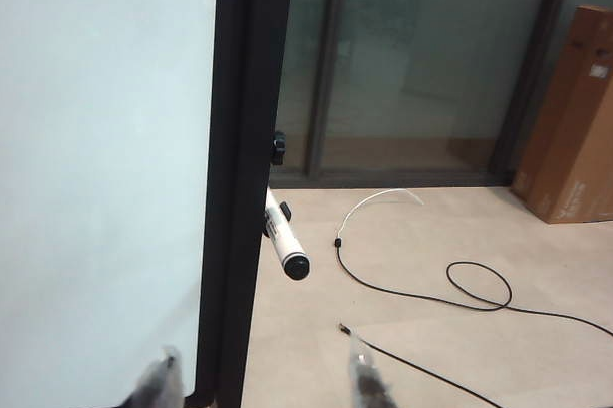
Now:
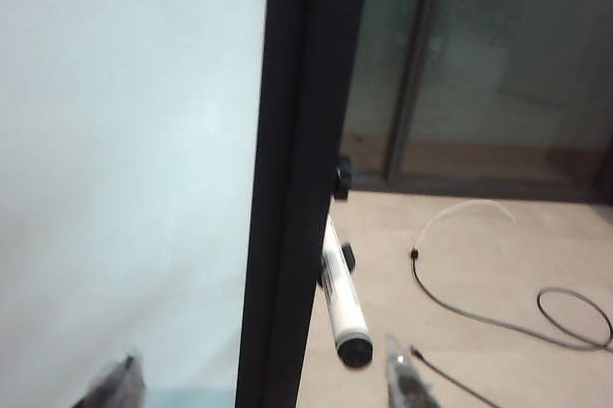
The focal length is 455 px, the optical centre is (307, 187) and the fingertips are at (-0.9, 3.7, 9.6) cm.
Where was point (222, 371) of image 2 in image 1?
[183, 319]
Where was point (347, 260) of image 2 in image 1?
[284, 212]
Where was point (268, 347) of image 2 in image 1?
[224, 288]
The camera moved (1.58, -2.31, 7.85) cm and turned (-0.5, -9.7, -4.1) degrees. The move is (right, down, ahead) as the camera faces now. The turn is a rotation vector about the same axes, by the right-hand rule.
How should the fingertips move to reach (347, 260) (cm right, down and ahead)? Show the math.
In image 1: (284, 212)
Lens distortion: small
With the camera's turn undone = (284, 212) rotated by (0.5, 9.7, 4.1) degrees = (360, 209)
Parallax in y = 209 - 260 = -51 px
Pixels from centre = 209 - 187 = 22 px
Depth = (focal length · move down - pixels from centre · move ahead) / parallax = (455 · (-2.31) - 22 · 7.85) / (-51) = (-1051.05 - 172.7) / (-51) = -1223.75 / (-51) = 24.0 cm
Right of the camera = (x - centre x) · depth / focal length = (347 - 307) · 24.0 / 455 = 2.1 cm
Down from the camera = (y - centre y) · depth / focal length = (260 - 187) · 24.0 / 455 = 3.9 cm
From the fingertips = (right, down, depth) - fingertips = (2.1, 3.9, 24.0) - (-0.9, 3.7, 9.6) = (3.0, 0.2, 14.4) cm
If I closed now, would that point be between the fingertips? no
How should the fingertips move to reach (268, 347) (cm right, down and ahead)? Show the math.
In image 1: (224, 288)
Lens distortion: small
With the camera's turn undone = (224, 288) rotated by (0.5, 9.7, 4.1) degrees = (295, 279)
Parallax in y = 279 - 347 = -68 px
Pixels from centre = 279 - 187 = 92 px
Depth = (focal length · move down - pixels from centre · move ahead) / parallax = (455 · (-2.31) - 92 · 7.85) / (-68) = (-1051.05 - 722.2) / (-68) = -1773.25 / (-68) = 26.1 cm
Right of the camera = (x - centre x) · depth / focal length = (268 - 307) · 26.1 / 455 = -2.2 cm
Down from the camera = (y - centre y) · depth / focal length = (347 - 187) · 26.1 / 455 = 9.2 cm
From the fingertips = (right, down, depth) - fingertips = (-2.2, 9.2, 26.1) - (-0.9, 3.7, 9.6) = (-1.3, 5.5, 16.5) cm
If I closed now, would that point be between the fingertips? no
